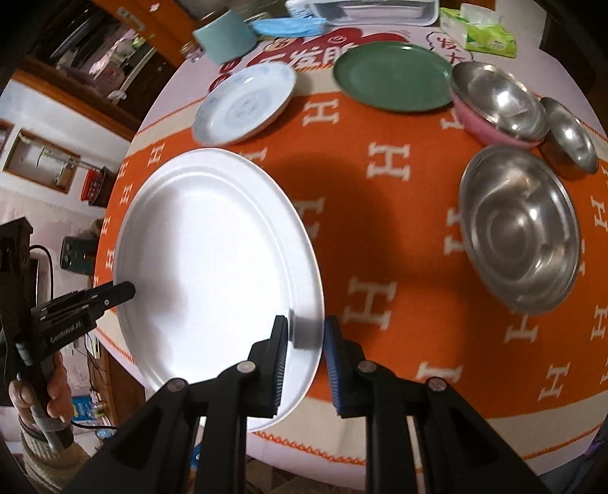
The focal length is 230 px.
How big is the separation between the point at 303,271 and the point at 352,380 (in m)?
0.062

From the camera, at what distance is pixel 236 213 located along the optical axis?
0.146m

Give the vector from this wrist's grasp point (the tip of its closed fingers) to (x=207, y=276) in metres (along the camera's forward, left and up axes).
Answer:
(0.032, 0.073, 0.026)

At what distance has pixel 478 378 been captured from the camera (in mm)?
158

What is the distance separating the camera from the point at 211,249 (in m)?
0.159

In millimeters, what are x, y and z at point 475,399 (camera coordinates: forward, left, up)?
(153, -170, -138)

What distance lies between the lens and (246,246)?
0.146m

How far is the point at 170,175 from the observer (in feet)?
0.504

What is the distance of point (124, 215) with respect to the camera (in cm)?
37.7

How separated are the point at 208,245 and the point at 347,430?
0.219 meters

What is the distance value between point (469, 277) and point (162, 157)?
52.1 cm

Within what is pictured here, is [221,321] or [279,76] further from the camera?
[279,76]

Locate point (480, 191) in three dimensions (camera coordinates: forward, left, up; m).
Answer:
(0.171, -0.171, 0.069)

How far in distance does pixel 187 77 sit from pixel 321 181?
22.50 inches

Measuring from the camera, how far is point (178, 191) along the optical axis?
161 millimetres

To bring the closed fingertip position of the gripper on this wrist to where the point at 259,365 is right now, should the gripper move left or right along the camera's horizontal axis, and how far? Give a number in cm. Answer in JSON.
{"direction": "left", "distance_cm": 1.9}

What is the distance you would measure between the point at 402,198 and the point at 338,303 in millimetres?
122

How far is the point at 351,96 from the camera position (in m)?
0.235

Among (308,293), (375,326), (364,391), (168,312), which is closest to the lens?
(364,391)

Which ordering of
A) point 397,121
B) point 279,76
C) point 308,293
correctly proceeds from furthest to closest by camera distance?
point 279,76, point 397,121, point 308,293

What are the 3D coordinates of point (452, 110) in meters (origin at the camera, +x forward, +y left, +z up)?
(0.202, -0.186, 0.191)

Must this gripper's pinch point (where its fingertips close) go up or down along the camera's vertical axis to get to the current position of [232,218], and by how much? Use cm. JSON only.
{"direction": "up", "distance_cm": 6.5}

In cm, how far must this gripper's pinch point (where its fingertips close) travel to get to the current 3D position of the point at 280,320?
1.9

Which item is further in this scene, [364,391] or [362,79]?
[362,79]

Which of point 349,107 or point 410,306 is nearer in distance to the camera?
point 410,306

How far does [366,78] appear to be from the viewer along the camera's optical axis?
24.2 cm

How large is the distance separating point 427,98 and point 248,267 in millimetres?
287
